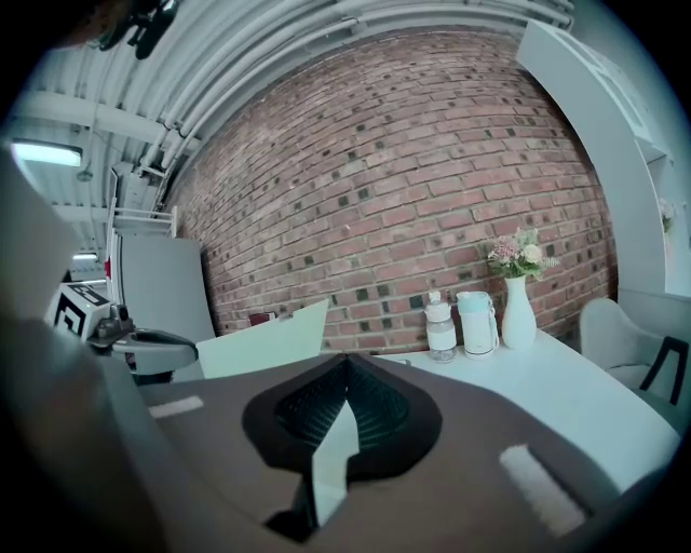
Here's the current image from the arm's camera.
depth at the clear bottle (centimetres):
39.1
